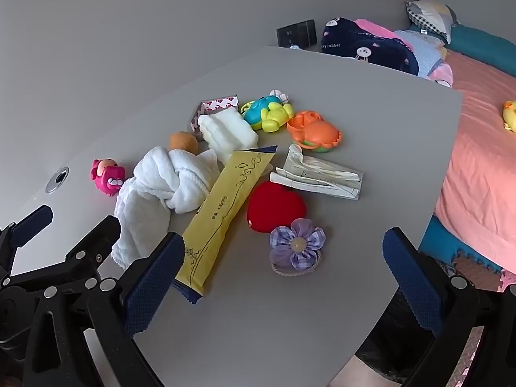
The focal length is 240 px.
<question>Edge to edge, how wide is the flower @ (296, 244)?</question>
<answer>3.8 cm.</answer>
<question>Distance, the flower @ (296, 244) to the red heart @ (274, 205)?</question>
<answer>3.5 cm.</answer>
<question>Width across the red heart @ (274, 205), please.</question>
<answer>4.4 cm.</answer>
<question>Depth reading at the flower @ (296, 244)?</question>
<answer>16.7 cm.</answer>
